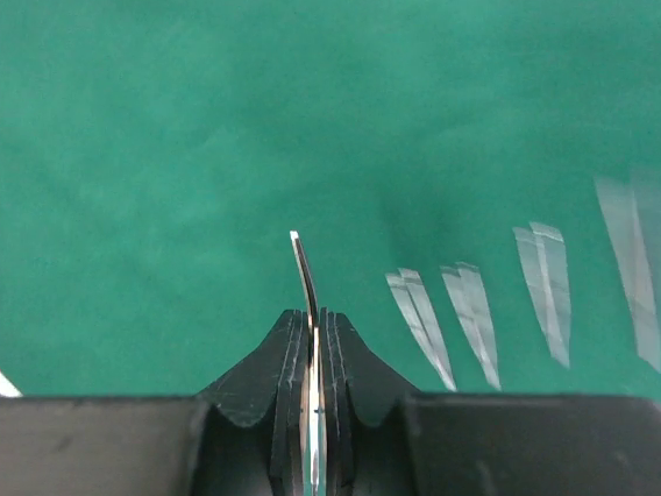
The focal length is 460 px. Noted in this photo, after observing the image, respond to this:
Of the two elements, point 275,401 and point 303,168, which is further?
point 303,168

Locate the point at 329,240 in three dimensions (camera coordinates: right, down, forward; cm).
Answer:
(0.0, -0.4, 24.3)

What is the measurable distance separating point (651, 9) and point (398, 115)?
10.6 cm

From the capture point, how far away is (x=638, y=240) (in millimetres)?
240

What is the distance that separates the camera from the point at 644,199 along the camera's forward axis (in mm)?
229

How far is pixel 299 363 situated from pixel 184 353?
21.1 centimetres

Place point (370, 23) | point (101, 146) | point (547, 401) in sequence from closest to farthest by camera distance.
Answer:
point (547, 401), point (370, 23), point (101, 146)

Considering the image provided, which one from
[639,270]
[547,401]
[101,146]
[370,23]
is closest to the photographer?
[547,401]

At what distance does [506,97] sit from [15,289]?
28.7 centimetres

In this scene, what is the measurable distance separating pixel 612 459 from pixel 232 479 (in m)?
0.033

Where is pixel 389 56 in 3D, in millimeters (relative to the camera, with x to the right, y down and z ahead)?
(25, -82, 198)

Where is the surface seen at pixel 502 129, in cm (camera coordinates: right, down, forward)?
(7.9, -5.4, 21.3)

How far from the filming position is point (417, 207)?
0.233m

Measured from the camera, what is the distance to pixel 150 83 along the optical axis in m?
0.205

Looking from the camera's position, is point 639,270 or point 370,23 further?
point 639,270

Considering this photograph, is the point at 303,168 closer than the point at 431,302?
Yes

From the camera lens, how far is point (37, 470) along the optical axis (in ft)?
0.094

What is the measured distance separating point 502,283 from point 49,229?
250 millimetres

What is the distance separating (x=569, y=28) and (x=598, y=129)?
0.048 m

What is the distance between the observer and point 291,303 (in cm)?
26.4

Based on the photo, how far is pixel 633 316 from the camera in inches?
10.41

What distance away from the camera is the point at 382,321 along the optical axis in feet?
0.885

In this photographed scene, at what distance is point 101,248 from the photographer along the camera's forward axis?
0.248 metres
